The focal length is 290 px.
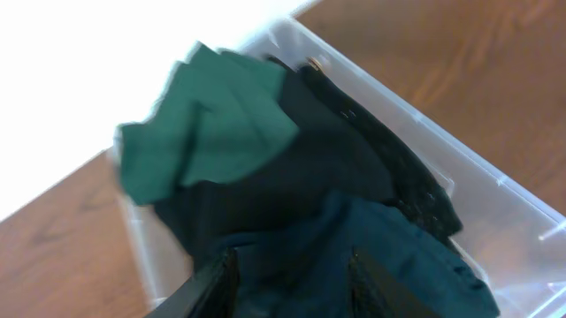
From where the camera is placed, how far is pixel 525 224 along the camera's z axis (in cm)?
30.2

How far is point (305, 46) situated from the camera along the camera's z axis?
0.355 m

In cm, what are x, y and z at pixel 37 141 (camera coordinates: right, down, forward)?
(-41.4, -3.0, 47.4)

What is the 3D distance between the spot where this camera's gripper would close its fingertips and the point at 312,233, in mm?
129

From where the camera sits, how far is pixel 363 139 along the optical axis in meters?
0.267

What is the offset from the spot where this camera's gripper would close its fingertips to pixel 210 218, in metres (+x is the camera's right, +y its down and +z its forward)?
(-0.066, 0.019, 0.162)

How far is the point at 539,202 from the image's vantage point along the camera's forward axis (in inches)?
12.20

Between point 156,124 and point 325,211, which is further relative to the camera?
point 156,124

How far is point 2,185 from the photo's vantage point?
0.484m

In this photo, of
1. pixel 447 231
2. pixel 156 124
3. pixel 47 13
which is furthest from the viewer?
pixel 47 13

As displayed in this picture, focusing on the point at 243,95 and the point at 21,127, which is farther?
the point at 21,127

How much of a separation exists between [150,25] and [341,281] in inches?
18.83

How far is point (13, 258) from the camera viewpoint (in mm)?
452

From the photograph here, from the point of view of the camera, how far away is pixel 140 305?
363 millimetres

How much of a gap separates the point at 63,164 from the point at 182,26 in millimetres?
334

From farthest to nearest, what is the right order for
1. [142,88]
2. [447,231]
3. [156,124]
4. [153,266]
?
1. [142,88]
2. [156,124]
3. [153,266]
4. [447,231]

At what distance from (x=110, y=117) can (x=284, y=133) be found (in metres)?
0.404

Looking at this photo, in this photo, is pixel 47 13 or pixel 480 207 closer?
pixel 480 207

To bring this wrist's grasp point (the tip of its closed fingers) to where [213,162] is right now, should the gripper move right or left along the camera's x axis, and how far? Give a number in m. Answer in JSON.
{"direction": "left", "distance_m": 0.066}

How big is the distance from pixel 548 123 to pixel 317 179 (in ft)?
1.058

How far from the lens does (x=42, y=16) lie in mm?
382

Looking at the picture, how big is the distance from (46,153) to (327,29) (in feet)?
1.811

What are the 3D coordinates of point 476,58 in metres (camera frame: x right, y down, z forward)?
(0.287, -0.152, 0.428)

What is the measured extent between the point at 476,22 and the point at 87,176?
0.712 meters

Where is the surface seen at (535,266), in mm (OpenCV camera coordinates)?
(248, 106, 282)

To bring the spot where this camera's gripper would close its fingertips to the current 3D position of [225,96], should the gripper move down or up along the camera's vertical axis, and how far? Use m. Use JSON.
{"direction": "up", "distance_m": 0.093}

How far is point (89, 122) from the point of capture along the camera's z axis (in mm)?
503
